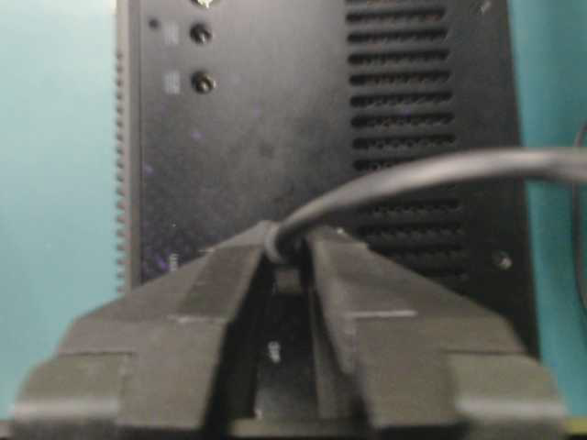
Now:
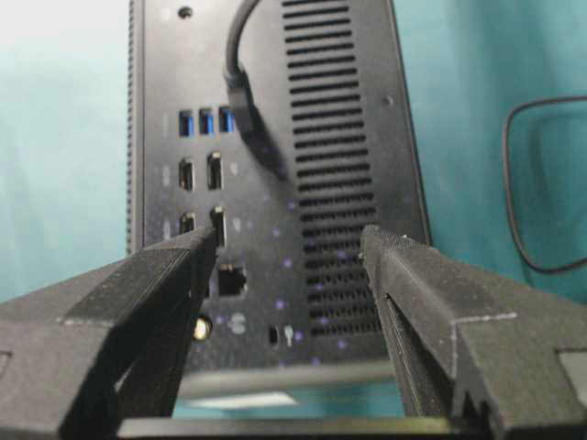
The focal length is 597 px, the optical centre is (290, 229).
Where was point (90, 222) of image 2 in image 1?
[68, 225]
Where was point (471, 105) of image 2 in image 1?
[547, 102]
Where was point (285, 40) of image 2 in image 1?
[355, 144]
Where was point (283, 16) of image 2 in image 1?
[354, 102]
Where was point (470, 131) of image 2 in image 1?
[542, 137]
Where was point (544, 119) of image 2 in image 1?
out of view
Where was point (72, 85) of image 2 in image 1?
[38, 38]
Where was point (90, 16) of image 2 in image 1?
out of view
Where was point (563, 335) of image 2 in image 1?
on the gripper
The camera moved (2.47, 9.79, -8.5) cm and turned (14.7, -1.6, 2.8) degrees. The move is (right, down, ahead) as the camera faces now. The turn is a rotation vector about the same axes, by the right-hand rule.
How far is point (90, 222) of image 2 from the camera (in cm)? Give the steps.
Match in image 1: (68, 225)
Lens distortion: small
With the camera's turn undone = (68, 225) rotated by (-14.7, 1.6, -2.8) degrees = (84, 391)
Disparity in y = 391 - 222 = 169 px
Pixels from centre = 391 - 229 = 162 px
Depth = (focal length * move down - pixels from centre * move ahead) / disparity = (597 * 9.79 - 162 * (-8.5)) / 169 = (5844.63 - (-1377)) / 169 = 7221.63 / 169 = 42.7 cm
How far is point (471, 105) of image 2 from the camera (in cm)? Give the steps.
Match in image 1: (547, 102)
Lens distortion: small
With the camera's turn undone = (547, 102) rotated by (-14.7, 1.6, -2.8) degrees = (558, 244)
Disparity in y = 244 - 105 = 139 px
Pixels from centre = 244 - 229 = 15 px
Depth = (focal length * move down - pixels from centre * move ahead) / disparity = (597 * 9.79 - 15 * (-8.5)) / 139 = (5844.63 - (-127.5)) / 139 = 5972.13 / 139 = 43.0 cm
